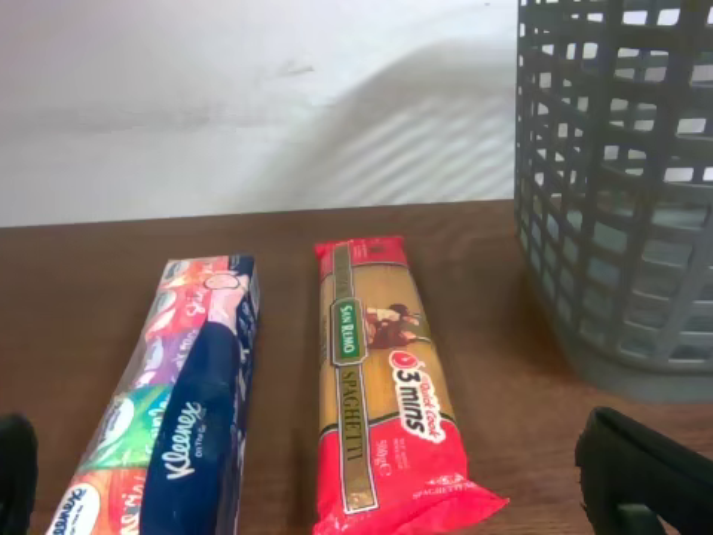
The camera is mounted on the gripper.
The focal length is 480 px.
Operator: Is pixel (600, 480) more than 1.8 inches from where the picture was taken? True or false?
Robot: True
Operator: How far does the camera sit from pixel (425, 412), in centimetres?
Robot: 27.7 centimetres
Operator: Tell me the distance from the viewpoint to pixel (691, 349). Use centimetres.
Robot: 29.5 centimetres
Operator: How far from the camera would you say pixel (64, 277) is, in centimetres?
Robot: 49.2 centimetres
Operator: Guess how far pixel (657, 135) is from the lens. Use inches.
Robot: 8.6 inches
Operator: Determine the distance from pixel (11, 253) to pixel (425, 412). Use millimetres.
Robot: 525 millimetres
